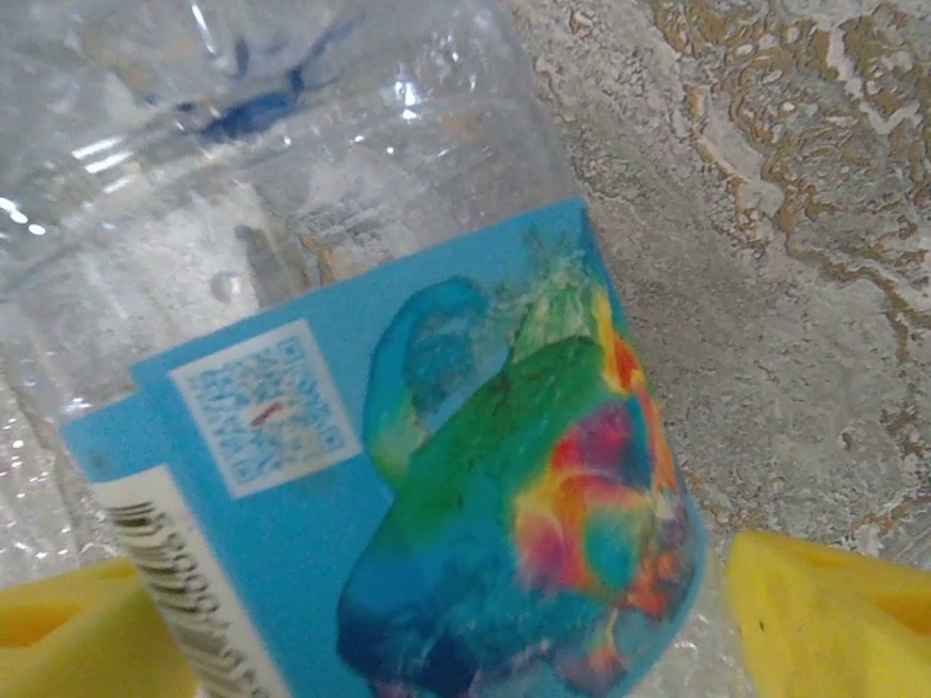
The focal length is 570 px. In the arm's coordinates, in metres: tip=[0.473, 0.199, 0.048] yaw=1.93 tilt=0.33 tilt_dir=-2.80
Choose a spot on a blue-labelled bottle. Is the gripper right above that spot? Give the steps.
Blue-labelled bottle: pixel (495, 466)
Where the gripper would land: (472, 500)
Offset right in the image: about 0.002 m
Offset up in the image: about 0.030 m
Image right, in the arm's axes = (cos(yaw), sin(yaw)) = (cos(1.93), sin(1.93)) = (-0.352, 0.936)
Image up, in the arm's axes = (-sin(yaw), cos(yaw)) = (-0.936, -0.352)
Move = offset right * image right + offset up * image up = 0.002 * (-0.352, 0.936) + 0.030 * (-0.936, -0.352) = (-0.029, -0.009) m
Goal = tip + move = (0.473, 0.199) + (-0.029, -0.009) = (0.444, 0.190) m
Distance to move = sqrt((-0.029)^2 + (-0.009)^2) = 0.030 m
Lined up (within 0.02 m)? 0.030 >= 0.02, so no
